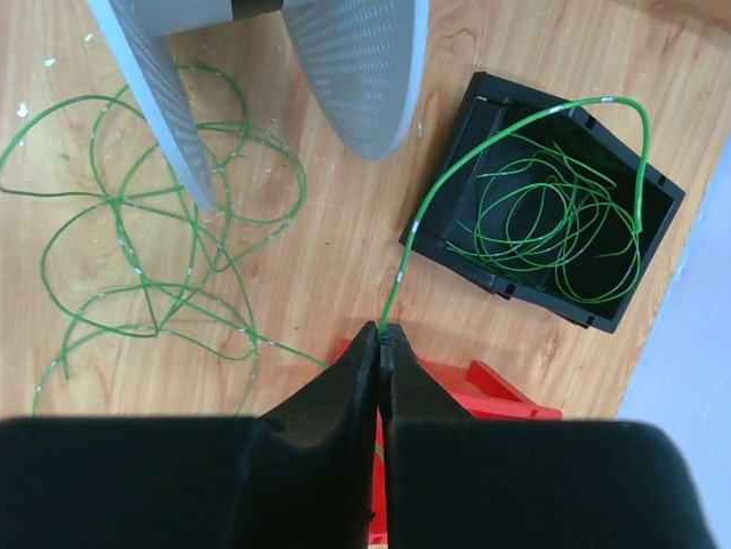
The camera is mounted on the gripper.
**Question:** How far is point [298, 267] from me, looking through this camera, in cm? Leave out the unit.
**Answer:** 33.0

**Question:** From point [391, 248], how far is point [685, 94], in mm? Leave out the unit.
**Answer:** 317

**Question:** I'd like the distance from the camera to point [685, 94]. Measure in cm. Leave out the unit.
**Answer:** 42.2

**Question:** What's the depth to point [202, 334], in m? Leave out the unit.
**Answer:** 0.319

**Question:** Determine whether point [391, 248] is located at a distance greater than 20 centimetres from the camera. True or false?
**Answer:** True.

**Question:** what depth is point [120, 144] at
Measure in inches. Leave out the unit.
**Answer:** 10.5

